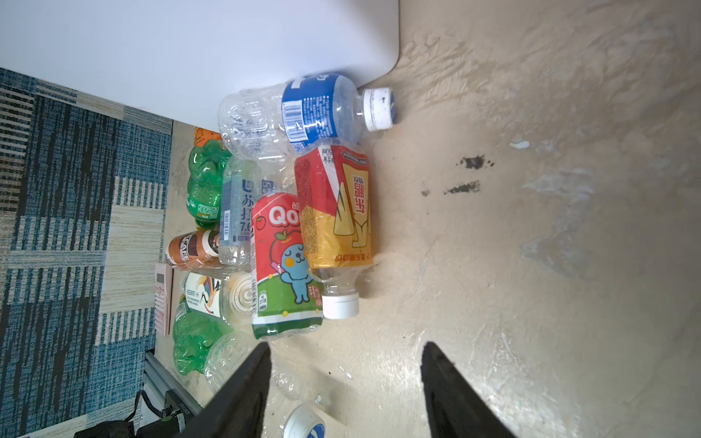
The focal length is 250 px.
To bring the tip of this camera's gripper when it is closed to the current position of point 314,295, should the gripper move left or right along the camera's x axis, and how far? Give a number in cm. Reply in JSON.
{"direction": "left", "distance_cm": 2.7}

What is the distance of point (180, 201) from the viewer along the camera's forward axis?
0.578m

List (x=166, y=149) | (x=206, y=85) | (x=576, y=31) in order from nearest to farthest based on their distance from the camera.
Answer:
(x=576, y=31), (x=206, y=85), (x=166, y=149)

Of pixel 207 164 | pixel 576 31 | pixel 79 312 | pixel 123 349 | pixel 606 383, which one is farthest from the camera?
pixel 123 349

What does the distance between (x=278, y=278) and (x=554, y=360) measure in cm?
19.1

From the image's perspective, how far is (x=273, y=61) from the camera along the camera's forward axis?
20.5 cm

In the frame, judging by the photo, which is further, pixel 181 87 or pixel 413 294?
pixel 181 87

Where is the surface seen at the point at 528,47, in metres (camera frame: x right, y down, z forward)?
(0.119, -0.103, 0.161)

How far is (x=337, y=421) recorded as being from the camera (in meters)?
0.231

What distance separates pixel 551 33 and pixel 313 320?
0.253 meters

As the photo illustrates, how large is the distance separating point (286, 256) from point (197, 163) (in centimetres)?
19.9

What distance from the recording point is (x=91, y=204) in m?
0.598

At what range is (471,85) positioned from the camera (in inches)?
7.13

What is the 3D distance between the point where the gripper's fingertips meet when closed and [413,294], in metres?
0.114

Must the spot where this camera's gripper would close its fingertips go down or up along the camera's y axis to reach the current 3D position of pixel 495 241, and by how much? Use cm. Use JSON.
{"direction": "up", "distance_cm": 3.5}

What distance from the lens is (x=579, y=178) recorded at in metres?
0.139

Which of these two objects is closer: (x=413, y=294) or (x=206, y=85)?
(x=413, y=294)

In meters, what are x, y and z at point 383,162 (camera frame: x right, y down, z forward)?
(0.034, -0.045, 0.223)

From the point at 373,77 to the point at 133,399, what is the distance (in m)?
0.911

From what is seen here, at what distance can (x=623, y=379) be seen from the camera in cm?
12.2

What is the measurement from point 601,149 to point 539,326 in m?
0.099

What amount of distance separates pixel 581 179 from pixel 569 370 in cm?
9.9

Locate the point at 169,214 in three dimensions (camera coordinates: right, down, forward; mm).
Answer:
(-449, -6, 626)

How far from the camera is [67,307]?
0.563 m

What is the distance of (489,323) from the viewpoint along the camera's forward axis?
0.161m

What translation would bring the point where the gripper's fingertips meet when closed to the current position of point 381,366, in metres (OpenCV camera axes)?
(0.030, 0.067, 0.113)

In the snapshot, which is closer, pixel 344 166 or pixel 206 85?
pixel 344 166
